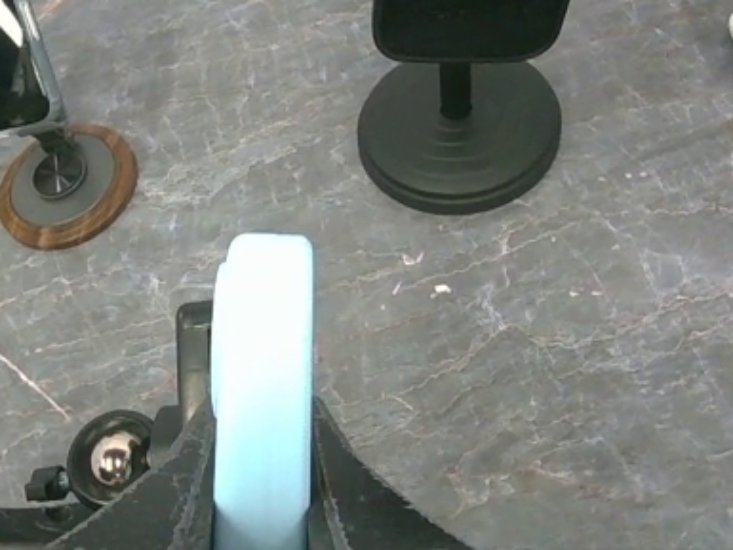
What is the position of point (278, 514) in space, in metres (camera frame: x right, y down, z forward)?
(-0.011, 0.030, 0.091)

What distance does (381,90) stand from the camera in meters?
0.444

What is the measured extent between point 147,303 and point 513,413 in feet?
0.673

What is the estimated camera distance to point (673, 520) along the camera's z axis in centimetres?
32.8

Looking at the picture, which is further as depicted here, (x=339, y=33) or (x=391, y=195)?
(x=339, y=33)

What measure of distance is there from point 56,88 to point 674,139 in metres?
0.332

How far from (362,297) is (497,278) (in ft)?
0.229

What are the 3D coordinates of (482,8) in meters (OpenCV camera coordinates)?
(0.044, -0.103, 0.299)

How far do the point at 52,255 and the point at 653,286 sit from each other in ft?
1.099

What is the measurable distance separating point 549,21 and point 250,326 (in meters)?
0.248

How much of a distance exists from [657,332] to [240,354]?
31.4 cm

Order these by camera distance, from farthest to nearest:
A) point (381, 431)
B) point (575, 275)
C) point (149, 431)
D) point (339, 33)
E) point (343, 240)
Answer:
point (339, 33), point (343, 240), point (575, 275), point (381, 431), point (149, 431)

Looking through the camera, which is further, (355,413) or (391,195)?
(391,195)

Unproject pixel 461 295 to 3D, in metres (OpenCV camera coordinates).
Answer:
(0.048, 0.011, 0.391)

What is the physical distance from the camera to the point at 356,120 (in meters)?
0.456

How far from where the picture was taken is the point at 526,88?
43.0 cm

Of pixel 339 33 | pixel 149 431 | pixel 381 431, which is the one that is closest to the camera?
pixel 149 431

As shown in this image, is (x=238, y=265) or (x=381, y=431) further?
(x=381, y=431)

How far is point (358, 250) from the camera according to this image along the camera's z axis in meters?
0.411

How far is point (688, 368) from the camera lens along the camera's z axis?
1.180 ft

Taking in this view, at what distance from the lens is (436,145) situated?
41.7 centimetres

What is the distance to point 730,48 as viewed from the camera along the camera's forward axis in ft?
1.468

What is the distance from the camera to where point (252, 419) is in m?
0.094
